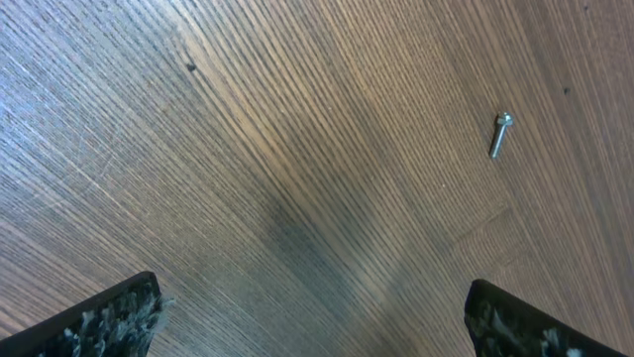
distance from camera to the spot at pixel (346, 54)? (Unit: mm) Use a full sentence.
The camera is separated from the spot at pixel (346, 54) by 138 mm.
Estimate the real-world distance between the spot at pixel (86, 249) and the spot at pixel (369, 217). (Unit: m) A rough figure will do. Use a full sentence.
The 3D distance between the spot at pixel (86, 249) and the spot at pixel (369, 217) comes to 0.13 m.
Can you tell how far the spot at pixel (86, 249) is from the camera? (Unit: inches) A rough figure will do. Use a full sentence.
Measured from the camera, the spot at pixel (86, 249) is 5 in away.
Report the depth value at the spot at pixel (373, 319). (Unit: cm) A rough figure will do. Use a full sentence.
From the viewpoint of this photo, the spot at pixel (373, 319) is 18 cm away.
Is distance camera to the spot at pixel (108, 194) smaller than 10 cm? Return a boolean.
false
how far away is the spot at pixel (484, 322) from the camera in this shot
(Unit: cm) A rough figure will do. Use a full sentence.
From where the picture was taken, the spot at pixel (484, 322) is about 9 cm away.
